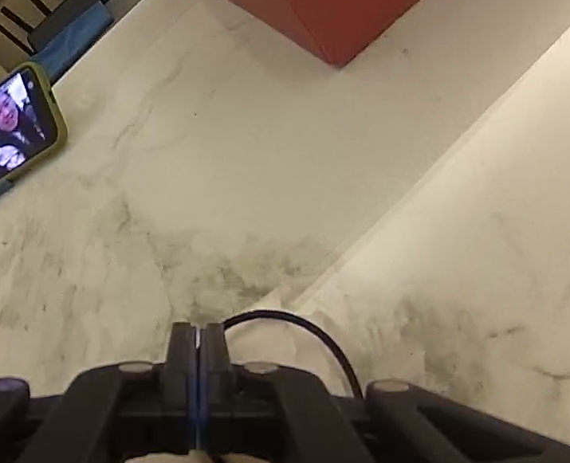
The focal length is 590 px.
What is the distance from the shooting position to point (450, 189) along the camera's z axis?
0.24 meters

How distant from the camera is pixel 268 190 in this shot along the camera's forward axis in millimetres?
298

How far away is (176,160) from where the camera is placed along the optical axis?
34.9cm

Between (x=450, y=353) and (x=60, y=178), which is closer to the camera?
(x=450, y=353)

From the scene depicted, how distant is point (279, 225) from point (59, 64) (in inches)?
54.30

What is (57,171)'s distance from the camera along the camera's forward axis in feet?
1.38

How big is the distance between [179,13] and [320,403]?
16.54 inches

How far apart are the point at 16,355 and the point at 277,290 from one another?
0.590 ft

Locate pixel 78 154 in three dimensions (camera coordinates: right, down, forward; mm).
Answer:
(-151, -57, 416)

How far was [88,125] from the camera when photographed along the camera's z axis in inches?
16.93

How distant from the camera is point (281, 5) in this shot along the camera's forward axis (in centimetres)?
30.0

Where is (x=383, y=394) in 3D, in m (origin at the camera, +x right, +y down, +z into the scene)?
(0.016, 0.026, 0.091)

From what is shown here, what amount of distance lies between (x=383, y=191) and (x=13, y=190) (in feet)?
1.04

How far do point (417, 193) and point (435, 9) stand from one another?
0.12 metres

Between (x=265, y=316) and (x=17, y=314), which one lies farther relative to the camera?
(x=17, y=314)

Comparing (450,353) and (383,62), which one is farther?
(383,62)

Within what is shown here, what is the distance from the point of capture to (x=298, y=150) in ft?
0.99

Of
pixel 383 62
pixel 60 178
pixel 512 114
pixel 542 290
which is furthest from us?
pixel 60 178

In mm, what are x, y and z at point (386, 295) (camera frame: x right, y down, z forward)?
(41, 25, 235)

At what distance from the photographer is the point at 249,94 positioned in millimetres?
345

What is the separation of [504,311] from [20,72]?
388mm

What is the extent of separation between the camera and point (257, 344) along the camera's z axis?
0.25 m

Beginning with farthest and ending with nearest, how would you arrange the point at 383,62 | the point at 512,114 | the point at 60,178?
the point at 60,178
the point at 383,62
the point at 512,114
